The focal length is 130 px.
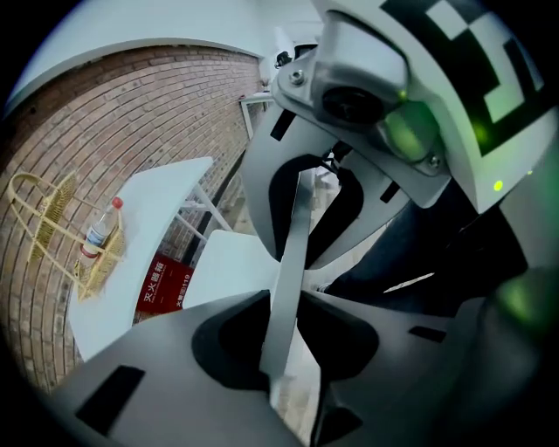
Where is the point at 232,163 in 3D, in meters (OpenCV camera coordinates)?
(-0.598, -0.772, 1.480)

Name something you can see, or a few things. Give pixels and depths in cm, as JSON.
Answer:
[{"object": "thin grey backrest", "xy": [293, 254], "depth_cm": 8.4}]

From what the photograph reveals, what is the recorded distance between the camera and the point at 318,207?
3.868ft

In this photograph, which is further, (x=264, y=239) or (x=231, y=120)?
(x=231, y=120)

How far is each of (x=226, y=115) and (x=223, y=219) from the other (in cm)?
131.7

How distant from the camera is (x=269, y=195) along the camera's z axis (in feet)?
0.34

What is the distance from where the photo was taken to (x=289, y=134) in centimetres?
7.6

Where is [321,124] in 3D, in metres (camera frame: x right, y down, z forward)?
(0.024, -0.062, 0.066)

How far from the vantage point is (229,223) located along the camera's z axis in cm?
116.1

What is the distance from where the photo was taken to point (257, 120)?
186.6 centimetres

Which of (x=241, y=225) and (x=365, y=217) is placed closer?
(x=365, y=217)

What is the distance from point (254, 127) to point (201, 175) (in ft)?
6.69

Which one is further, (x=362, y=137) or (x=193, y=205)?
(x=193, y=205)

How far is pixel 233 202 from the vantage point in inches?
51.12

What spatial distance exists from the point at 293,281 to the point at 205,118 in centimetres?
145.7

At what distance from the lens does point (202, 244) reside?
103.6cm

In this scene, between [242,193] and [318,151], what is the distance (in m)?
1.39

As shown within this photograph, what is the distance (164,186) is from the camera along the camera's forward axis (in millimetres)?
326
